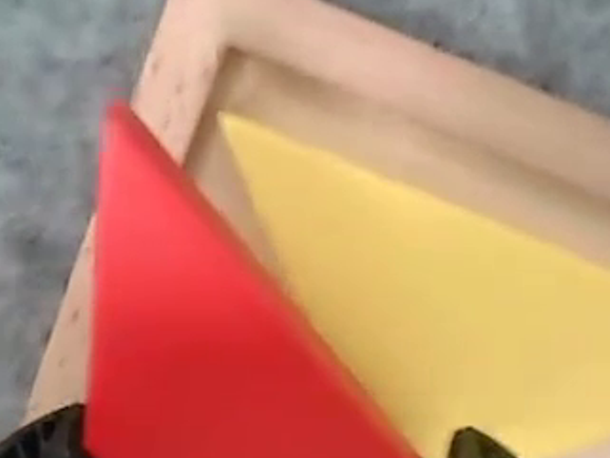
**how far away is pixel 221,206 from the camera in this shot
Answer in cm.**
14.0 centimeters

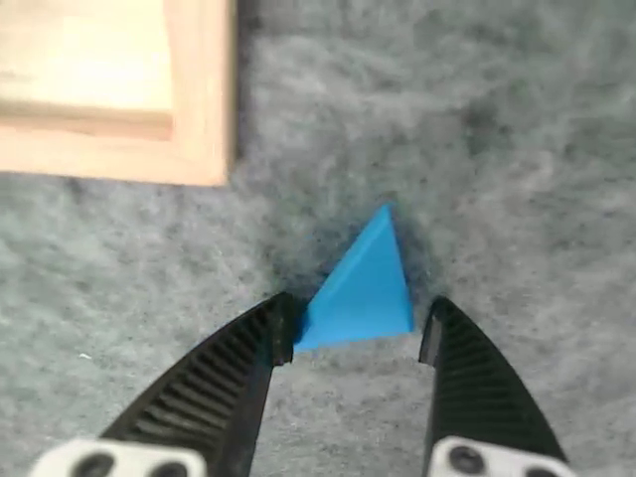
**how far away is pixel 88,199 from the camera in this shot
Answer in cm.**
10.9 centimeters

